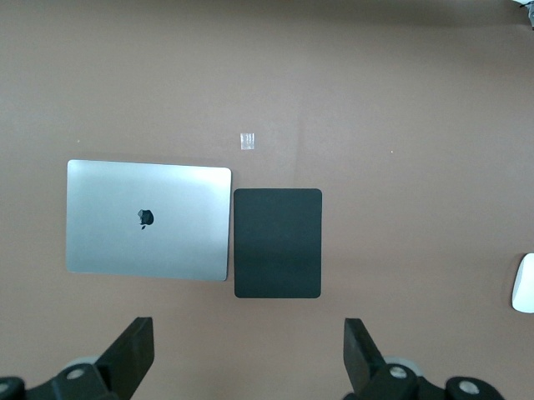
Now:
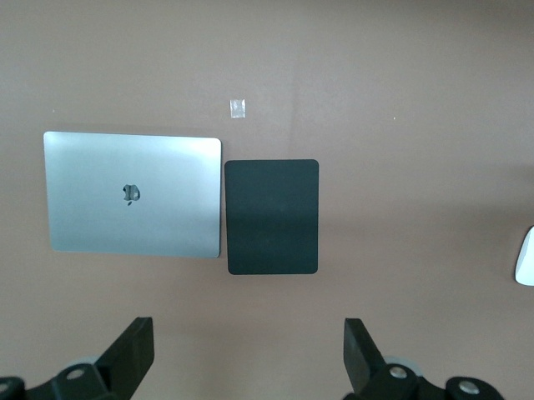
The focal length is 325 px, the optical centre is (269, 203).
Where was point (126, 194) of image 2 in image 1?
[140, 219]
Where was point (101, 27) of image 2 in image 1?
[126, 68]
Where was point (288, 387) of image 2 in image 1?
out of view
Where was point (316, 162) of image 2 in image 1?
[320, 191]
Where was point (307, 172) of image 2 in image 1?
[311, 200]
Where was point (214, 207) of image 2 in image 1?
[222, 233]
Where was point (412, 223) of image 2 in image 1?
[411, 250]
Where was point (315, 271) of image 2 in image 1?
[318, 295]
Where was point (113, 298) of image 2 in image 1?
[121, 320]
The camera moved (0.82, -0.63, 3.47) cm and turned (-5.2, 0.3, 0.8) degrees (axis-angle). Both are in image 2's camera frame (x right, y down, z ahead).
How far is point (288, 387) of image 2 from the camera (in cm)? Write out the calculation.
Match in image 1: out of view, so can't triangulate
Estimated depth ≈ 63.8 cm
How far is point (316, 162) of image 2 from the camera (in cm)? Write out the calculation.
Match in image 1: (320, 191)
Lens distortion: small
Without the rotation = (320, 191) rotated by (5.2, -0.3, -0.8) degrees = (318, 161)
Parallax in x = 318 − 316 = 2 px, too small to triangulate
Estimated depth ≈ 55.2 cm
